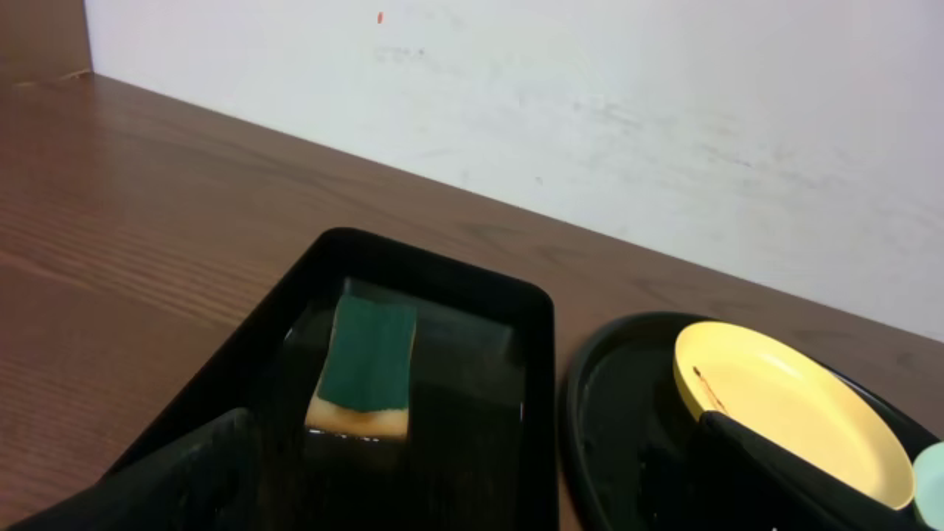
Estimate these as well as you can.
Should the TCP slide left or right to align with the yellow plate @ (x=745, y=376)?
right
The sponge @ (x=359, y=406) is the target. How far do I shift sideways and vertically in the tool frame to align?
left: 6.4 cm; down: 11.1 cm
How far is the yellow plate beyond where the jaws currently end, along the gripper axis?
27.2 cm
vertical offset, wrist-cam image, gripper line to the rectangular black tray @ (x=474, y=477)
down: 15.7 cm
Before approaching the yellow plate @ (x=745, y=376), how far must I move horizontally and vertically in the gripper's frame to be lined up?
right: 24.3 cm; down: 20.7 cm
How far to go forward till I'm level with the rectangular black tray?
12.2 cm
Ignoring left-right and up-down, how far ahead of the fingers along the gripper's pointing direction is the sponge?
12.9 cm
